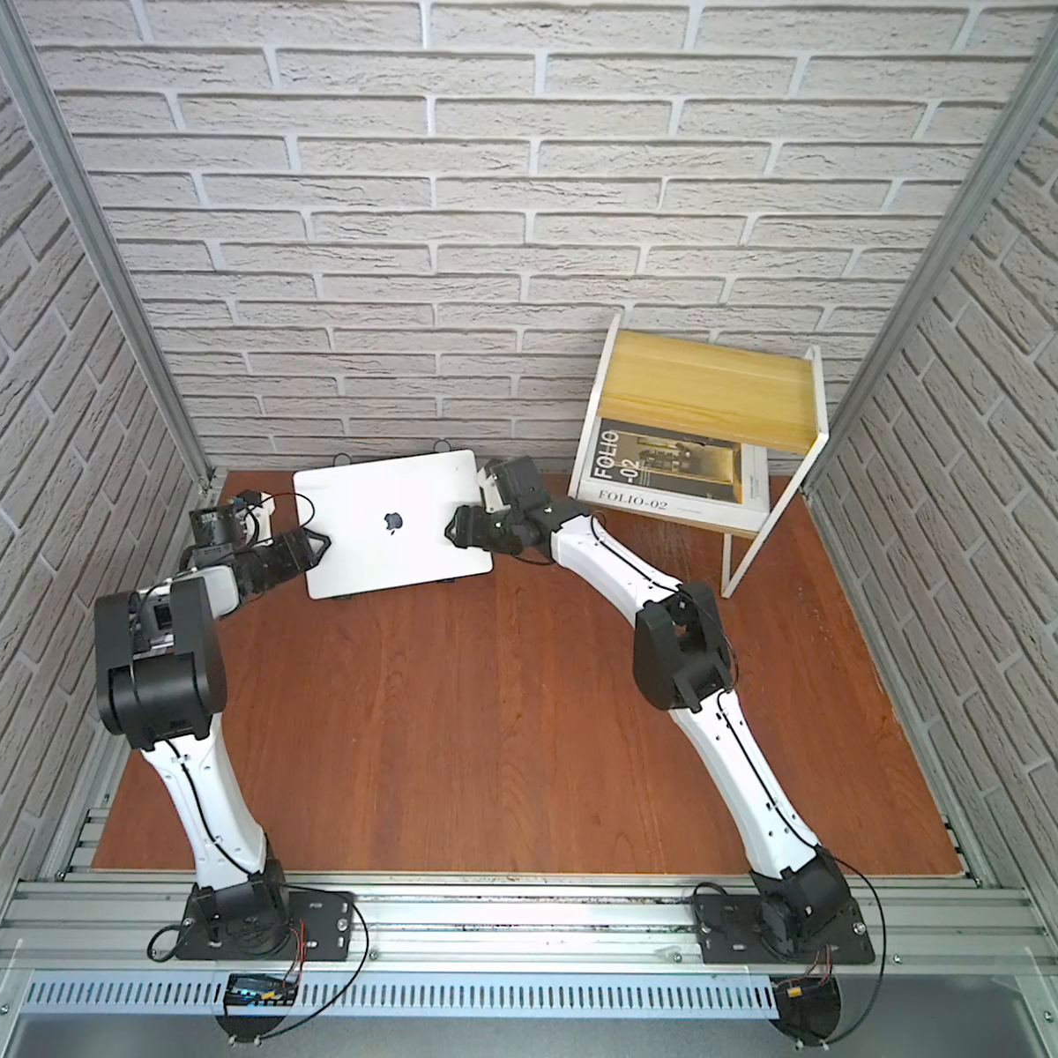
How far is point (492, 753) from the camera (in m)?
0.894
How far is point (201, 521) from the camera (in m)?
0.834
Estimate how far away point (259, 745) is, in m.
0.896
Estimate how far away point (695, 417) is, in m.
0.838
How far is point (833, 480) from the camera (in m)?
1.218
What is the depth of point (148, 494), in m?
1.078
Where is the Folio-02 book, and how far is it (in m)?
(631, 466), 0.966 m
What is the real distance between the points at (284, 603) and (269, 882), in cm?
44.9
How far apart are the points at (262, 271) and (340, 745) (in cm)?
70.4
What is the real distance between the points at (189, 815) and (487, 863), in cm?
38.0
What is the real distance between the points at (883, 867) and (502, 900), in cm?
48.7
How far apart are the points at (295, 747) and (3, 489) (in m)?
0.483
